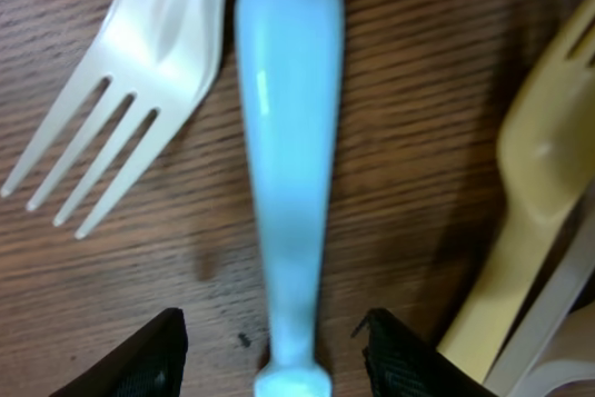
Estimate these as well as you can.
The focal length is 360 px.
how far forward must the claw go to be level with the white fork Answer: 0.7 inches.
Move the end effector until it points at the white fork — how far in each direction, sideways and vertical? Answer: 1.0 inches to the left, 2.6 inches up.
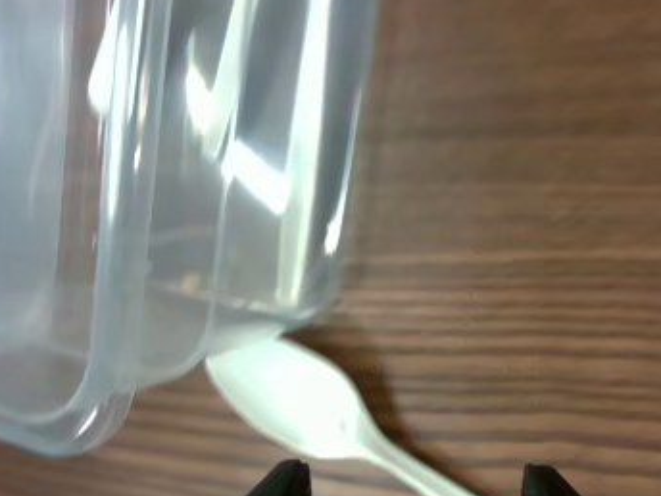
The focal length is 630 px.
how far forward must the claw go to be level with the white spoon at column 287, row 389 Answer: 3.7 inches.
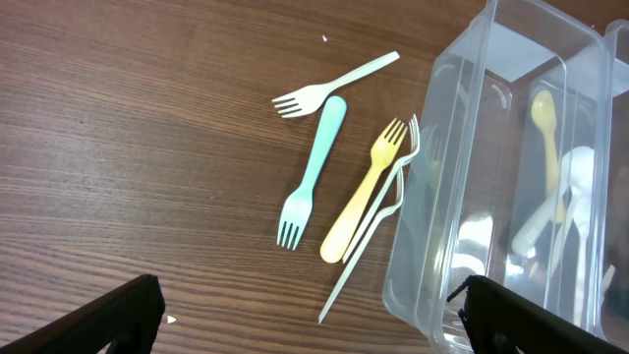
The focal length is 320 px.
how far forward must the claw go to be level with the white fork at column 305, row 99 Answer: 9.7 inches.
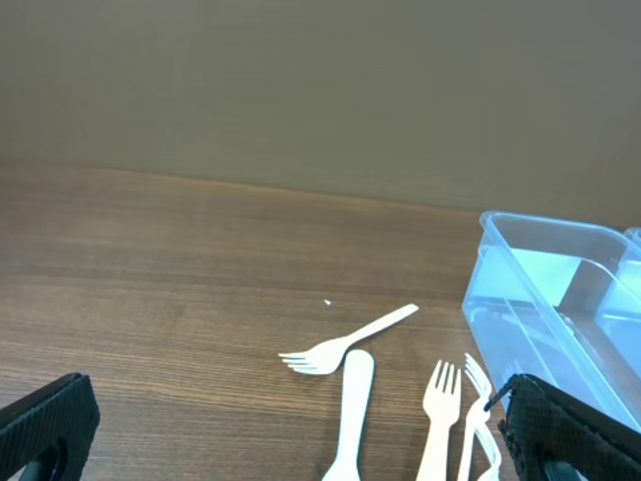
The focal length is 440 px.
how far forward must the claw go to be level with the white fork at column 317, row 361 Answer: 7.5 inches.
